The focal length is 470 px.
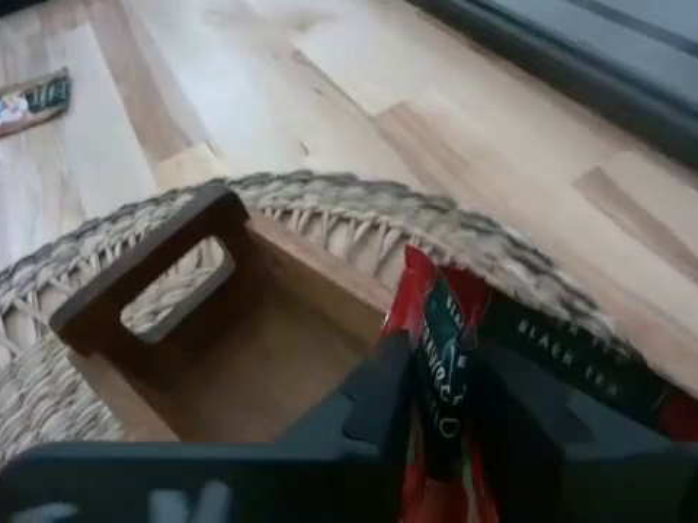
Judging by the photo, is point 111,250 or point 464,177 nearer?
point 464,177

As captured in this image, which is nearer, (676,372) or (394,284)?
(676,372)

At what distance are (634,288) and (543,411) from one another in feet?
0.486

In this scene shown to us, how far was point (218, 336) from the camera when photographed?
0.196m

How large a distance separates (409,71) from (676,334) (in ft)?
0.740

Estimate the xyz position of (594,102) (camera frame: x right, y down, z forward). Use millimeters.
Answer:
(135, -88, 247)

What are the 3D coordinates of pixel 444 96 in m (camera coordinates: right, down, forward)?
(0.059, -0.101, 0.285)

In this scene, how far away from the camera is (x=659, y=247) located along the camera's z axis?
0.625 feet

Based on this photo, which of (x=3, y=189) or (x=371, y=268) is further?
(x=3, y=189)

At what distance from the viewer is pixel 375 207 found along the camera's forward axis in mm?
235

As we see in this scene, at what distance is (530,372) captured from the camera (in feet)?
0.256

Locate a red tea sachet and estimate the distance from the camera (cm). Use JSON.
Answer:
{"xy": [438, 381], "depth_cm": 8.4}

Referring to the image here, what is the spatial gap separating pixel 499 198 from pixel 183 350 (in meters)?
0.157

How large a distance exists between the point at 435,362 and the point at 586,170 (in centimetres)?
18.5

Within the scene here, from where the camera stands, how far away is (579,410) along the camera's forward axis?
2.53 inches

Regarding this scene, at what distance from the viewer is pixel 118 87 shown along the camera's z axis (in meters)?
0.380

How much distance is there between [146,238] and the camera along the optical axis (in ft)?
0.521

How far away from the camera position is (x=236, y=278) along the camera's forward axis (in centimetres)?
18.9
